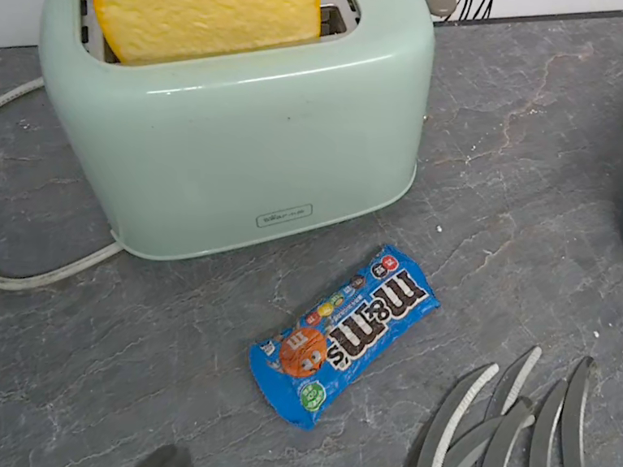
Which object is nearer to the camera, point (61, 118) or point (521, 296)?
point (61, 118)

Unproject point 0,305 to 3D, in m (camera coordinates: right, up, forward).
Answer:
(-0.193, -0.039, 0.425)

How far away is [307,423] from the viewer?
36.3 centimetres

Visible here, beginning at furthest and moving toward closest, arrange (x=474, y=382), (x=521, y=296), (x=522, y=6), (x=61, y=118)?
(x=522, y=6)
(x=521, y=296)
(x=474, y=382)
(x=61, y=118)

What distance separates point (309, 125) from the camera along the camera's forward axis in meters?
0.331

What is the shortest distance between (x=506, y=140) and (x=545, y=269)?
12.7 cm

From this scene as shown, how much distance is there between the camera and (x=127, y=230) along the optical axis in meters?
0.392

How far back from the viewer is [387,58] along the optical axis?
12.41 inches

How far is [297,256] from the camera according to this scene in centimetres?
43.2

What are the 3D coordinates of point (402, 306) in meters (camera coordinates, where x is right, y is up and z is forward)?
(0.067, -0.048, 0.392)

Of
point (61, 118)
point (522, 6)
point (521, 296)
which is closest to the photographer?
point (61, 118)

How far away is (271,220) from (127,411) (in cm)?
13.6

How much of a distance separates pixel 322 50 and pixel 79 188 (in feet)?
0.800

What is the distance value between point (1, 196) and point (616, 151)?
0.510m

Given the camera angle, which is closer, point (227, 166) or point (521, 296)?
point (227, 166)

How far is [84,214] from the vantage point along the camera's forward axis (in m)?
0.456

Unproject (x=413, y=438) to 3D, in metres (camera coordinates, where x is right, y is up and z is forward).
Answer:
(0.069, -0.122, 0.365)

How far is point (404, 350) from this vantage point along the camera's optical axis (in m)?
0.391

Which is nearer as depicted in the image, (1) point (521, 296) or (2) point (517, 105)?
(1) point (521, 296)

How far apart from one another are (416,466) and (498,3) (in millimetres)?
474

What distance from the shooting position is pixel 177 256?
0.412 metres

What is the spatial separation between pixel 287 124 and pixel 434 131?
0.204 meters

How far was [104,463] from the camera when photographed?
37.4 cm
